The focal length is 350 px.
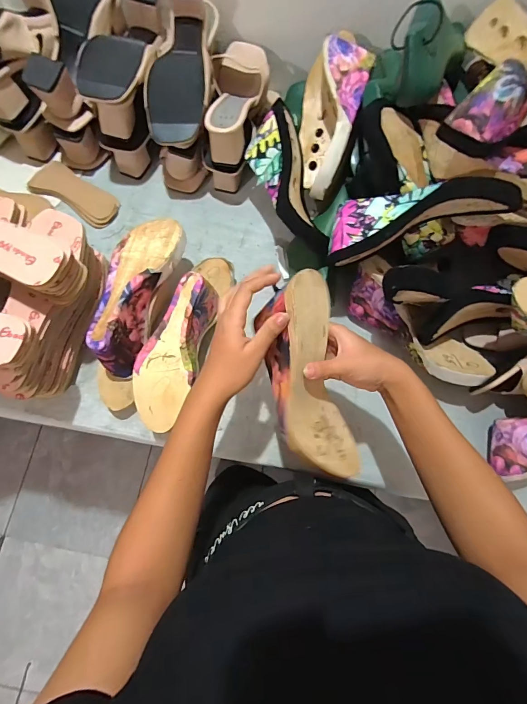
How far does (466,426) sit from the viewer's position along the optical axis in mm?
584

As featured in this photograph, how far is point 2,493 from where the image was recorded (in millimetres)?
1219

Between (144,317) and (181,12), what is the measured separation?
48.0 centimetres

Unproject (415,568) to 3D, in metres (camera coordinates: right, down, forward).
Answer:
(0.092, 0.130, 0.211)

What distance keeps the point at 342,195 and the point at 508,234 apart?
9.57 inches

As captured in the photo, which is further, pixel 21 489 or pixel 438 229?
pixel 21 489

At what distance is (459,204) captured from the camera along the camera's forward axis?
44.0cm

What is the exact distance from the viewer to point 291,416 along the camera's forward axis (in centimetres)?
38.0

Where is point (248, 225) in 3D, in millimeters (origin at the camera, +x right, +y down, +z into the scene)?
(-27, -231, 639)

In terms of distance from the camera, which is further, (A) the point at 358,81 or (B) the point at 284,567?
(A) the point at 358,81

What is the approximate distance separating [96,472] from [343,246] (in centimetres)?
125.3

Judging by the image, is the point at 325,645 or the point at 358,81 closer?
the point at 325,645

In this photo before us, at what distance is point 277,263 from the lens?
24.22 inches

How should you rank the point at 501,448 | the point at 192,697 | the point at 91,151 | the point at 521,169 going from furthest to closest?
the point at 91,151 → the point at 501,448 → the point at 521,169 → the point at 192,697

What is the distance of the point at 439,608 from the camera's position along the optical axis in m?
0.181

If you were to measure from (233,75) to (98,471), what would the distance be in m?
1.287

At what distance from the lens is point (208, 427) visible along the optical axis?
343 millimetres

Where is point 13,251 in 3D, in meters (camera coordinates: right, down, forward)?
(-0.290, -0.117, 0.407)

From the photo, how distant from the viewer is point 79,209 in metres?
0.632

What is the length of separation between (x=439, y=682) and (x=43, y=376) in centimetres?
51.2

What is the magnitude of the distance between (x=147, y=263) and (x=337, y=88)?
1.217 ft

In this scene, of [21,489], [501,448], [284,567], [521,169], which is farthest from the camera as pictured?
[21,489]

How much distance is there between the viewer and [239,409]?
0.549 m
